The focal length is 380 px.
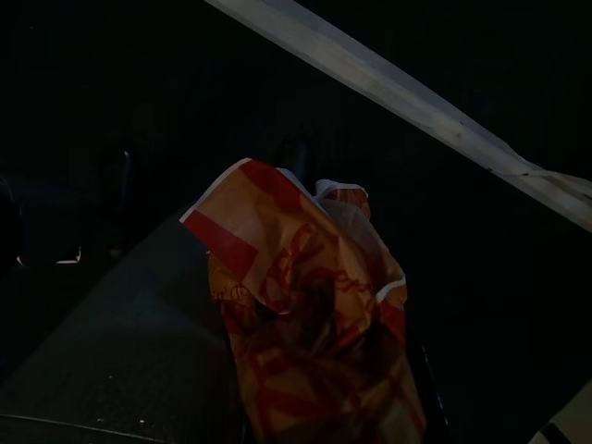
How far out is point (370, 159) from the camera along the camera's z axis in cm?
58.4

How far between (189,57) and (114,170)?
0.21 m

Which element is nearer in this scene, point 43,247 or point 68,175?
point 43,247

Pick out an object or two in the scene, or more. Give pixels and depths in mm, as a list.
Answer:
- black mat [139, 111]: 596 mm
- crumpled paper wrapper [306, 315]: 73 mm

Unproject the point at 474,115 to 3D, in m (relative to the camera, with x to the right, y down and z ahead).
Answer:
(0.277, -0.156, 0.567)

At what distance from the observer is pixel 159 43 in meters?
0.57

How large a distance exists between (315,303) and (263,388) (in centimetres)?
1.8

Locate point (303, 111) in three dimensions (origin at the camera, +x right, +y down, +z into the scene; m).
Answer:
(0.016, -0.164, 0.576)

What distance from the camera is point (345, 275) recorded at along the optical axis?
2.80 inches

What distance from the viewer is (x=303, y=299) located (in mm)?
74

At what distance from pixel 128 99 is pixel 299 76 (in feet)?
0.90

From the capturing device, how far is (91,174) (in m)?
0.62

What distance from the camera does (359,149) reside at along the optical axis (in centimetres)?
58.2

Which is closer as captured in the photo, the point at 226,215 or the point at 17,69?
the point at 226,215

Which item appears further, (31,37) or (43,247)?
(31,37)

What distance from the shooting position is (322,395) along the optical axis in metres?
0.07

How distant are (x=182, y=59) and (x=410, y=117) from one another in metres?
0.36

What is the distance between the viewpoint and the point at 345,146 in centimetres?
58.2
